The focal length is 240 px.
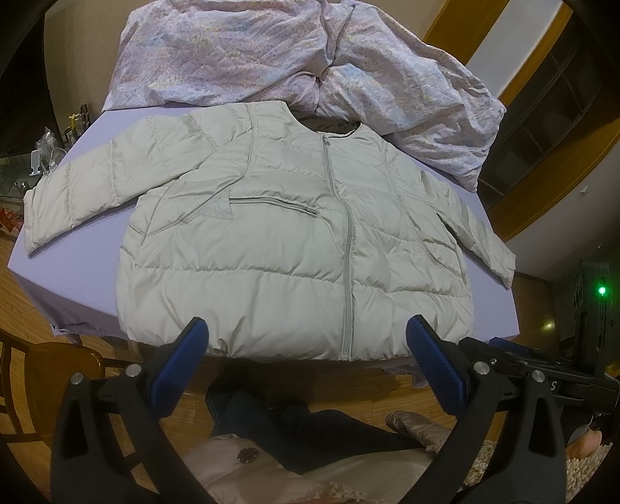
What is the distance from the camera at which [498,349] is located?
0.365 feet

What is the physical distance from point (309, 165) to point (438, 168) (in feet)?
1.471

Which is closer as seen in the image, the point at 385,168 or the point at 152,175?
the point at 152,175

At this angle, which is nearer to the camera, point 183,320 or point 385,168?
point 183,320

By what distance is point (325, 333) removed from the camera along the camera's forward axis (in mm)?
245

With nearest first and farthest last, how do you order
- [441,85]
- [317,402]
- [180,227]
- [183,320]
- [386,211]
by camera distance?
[183,320] < [180,227] < [386,211] < [441,85] < [317,402]

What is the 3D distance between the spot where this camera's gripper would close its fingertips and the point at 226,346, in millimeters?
124

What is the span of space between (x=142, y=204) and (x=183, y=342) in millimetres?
277

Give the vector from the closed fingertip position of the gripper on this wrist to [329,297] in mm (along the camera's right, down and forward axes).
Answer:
(23, 15, 133)

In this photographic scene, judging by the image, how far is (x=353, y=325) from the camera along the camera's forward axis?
262mm

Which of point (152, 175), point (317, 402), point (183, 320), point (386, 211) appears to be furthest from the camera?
point (317, 402)

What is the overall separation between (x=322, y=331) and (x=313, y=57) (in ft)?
1.913

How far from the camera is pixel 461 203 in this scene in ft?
1.735

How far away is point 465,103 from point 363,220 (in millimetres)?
544

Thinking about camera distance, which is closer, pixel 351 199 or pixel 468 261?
pixel 351 199

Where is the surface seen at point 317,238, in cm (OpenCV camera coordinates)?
(1.1, -1.7, 28.7)

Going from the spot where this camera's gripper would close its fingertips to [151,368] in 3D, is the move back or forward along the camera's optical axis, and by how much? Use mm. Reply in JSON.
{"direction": "back", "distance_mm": 66}

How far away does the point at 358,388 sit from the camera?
954 millimetres

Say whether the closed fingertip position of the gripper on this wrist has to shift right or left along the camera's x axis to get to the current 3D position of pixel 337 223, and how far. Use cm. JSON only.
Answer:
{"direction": "right", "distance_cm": 3.7}

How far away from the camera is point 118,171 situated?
282mm

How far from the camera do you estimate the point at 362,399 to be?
0.935 meters

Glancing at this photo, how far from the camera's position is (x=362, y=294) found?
0.927 ft

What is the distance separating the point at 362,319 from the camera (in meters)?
0.266

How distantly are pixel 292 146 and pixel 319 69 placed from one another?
269mm

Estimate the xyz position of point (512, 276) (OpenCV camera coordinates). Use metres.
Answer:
(0.599, 0.070, 0.512)

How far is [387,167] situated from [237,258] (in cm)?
40.7

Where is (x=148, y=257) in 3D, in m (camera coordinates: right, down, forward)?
(-0.182, 0.005, 0.227)
